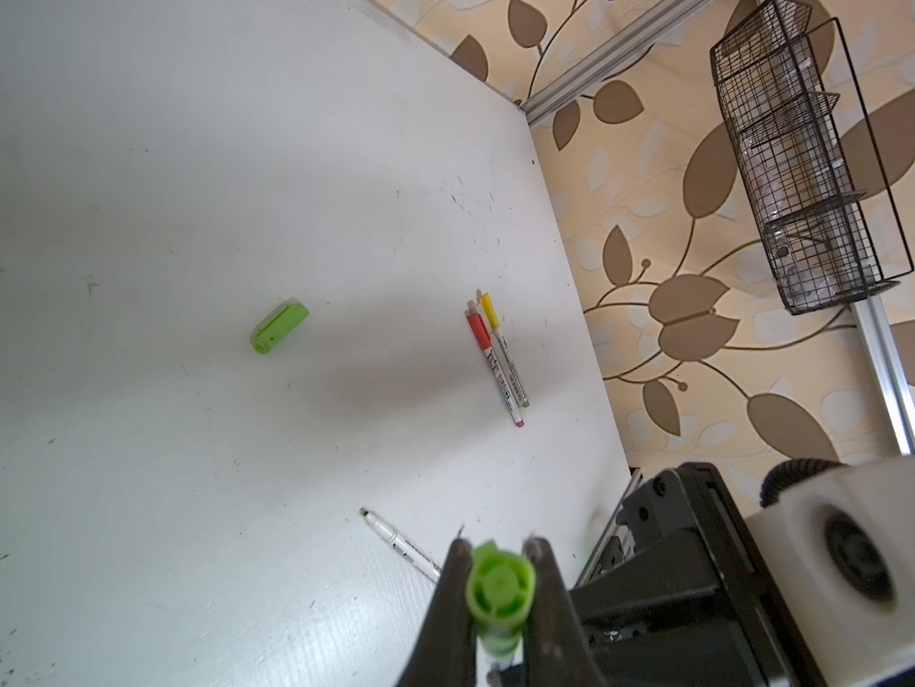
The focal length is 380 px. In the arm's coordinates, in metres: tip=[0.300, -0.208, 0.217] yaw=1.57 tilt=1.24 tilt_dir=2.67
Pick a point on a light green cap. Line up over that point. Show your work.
Light green cap: at (500, 587)
Going straight down, the gripper lands at: (196, 571)
Error right in the picture ≈ -0.023 m (as if seen from straight overhead; perspective puts the point's pixel right of the landing spot)
Error up in the picture ≈ -0.005 m
Picture right, in the arm's axes = (cos(yaw), sin(yaw)) = (cos(1.57), sin(1.57)) = (0.001, 1.000)
Picture up, in the arm's axes = (-sin(yaw), cos(yaw)) = (-1.000, 0.001)
Move = error right * picture right + error up * picture up = -0.023 * (0.001, 1.000) + (-0.005) * (-1.000, 0.001) = (0.005, -0.023) m
New position = tip + move = (0.300, -0.208) + (0.005, -0.023) = (0.305, -0.231) m
Distance to move = sqrt(0.005^2 + (-0.023)^2) = 0.024 m
Lined up before moving (within 0.02 m)? 0.024 >= 0.02, so no
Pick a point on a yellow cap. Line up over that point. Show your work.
Yellow cap: at (490, 310)
Going straight down, the gripper lands at: (196, 571)
Error right in the picture ≈ 0.208 m
Error up in the picture ≈ 0.259 m
Picture right, in the arm's axes = (cos(yaw), sin(yaw)) = (cos(1.57), sin(1.57)) = (0.001, 1.000)
Picture up, in the arm's axes = (-sin(yaw), cos(yaw)) = (-1.000, 0.001)
Move = error right * picture right + error up * picture up = 0.208 * (0.001, 1.000) + 0.259 * (-1.000, 0.001) = (-0.259, 0.208) m
New position = tip + move = (0.300, -0.208) + (-0.259, 0.208) = (0.041, 0.000) m
Distance to move = sqrt((-0.259)^2 + 0.208^2) = 0.332 m
Lined up before moving (within 0.02 m)? 0.332 >= 0.02, so no
